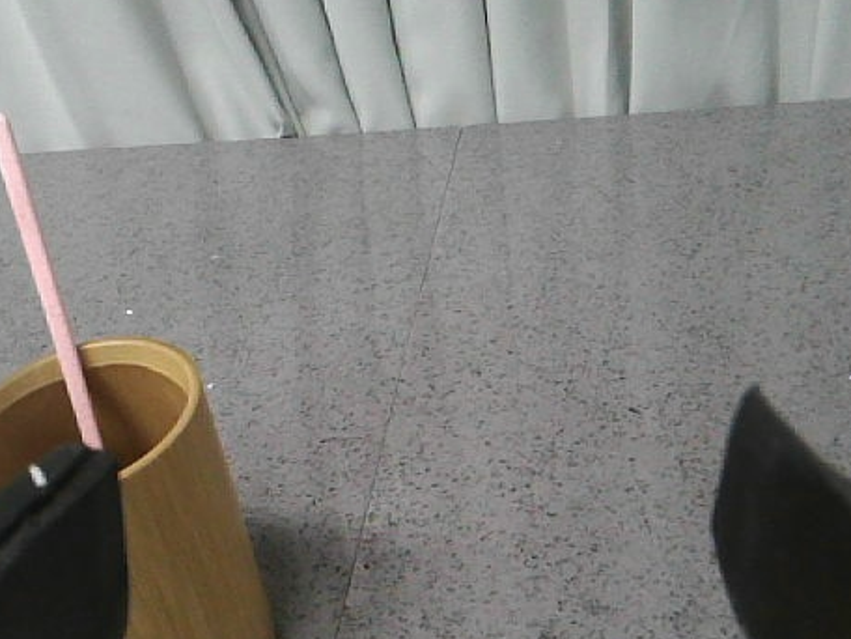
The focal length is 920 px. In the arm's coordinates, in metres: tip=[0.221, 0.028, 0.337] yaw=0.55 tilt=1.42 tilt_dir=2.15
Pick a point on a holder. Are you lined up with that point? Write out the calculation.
Holder: pixel (159, 572)
Going straight down, the gripper lands: below the picture
Error right in the picture ≈ -0.104 m
Error up in the picture ≈ 0.119 m
Picture right, in the arm's axes = (cos(yaw), sin(yaw)) = (cos(0.55), sin(0.55)) = (0.853, 0.523)
Picture up, in the arm's axes = (-sin(yaw), cos(yaw)) = (-0.523, 0.853)
Move = error right · picture right + error up · picture up = -0.104 · (0.853, 0.523) + 0.119 · (-0.523, 0.853) = (-0.151, 0.047) m
Target = tip + move = (0.221, 0.028) + (-0.151, 0.047) = (0.070, 0.075) m
Distance to move = √((-0.151)² + 0.047²) = 0.158 m
Lined up (within 0.02 m)? 0.158 ≥ 0.02, so no
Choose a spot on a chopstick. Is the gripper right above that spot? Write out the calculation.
Chopstick: pixel (43, 283)
Going straight down, the gripper lands: below the picture
Error right in the picture ≈ -0.127 m
Error up in the picture ≈ 0.166 m
Picture right, in the arm's axes = (cos(yaw), sin(yaw)) = (cos(0.55), sin(0.55)) = (0.853, 0.523)
Picture up, in the arm's axes = (-sin(yaw), cos(yaw)) = (-0.523, 0.853)
Move = error right · picture right + error up · picture up = -0.127 · (0.853, 0.523) + 0.166 · (-0.523, 0.853) = (-0.195, 0.075) m
Target = tip + move = (0.221, 0.028) + (-0.195, 0.075) = (0.026, 0.103) m
Distance to move = √((-0.195)² + 0.075²) = 0.209 m
Lined up (within 0.02 m)? 0.209 ≥ 0.02, so no
